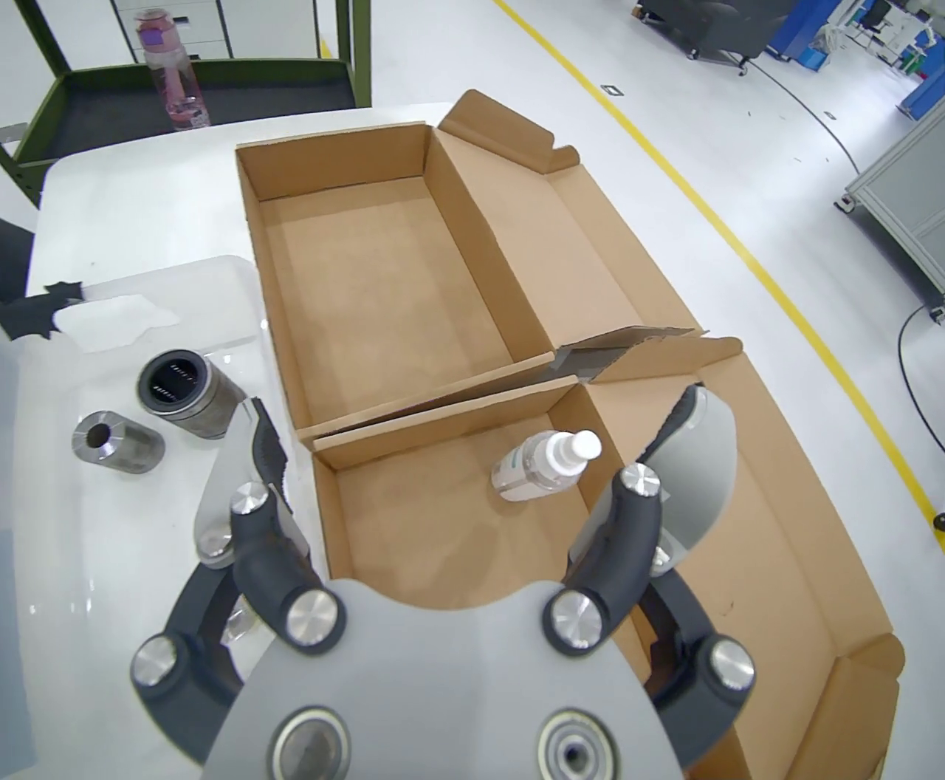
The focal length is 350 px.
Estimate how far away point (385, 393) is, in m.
0.331
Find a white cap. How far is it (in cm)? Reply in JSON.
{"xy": [586, 446], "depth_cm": 18.7}
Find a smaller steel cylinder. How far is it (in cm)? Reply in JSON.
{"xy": [117, 442], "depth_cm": 23.9}
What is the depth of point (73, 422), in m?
0.284
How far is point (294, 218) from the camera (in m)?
0.399
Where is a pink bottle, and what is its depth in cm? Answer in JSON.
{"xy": [172, 74], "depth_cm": 60.6}
